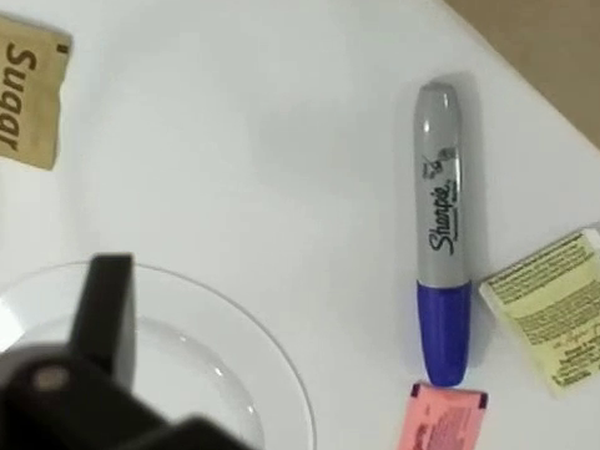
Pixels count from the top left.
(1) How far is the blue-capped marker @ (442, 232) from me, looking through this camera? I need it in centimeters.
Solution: 39.3 centimetres
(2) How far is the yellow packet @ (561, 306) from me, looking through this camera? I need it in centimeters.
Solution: 41.7 centimetres
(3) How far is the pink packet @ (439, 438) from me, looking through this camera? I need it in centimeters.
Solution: 44.9 centimetres
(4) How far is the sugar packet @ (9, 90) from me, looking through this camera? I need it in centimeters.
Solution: 37.6 centimetres
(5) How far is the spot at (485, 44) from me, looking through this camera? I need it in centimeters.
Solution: 37.4 centimetres
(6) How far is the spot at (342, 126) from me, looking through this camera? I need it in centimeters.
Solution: 38.7 centimetres
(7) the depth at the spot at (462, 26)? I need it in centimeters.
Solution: 37.1 centimetres
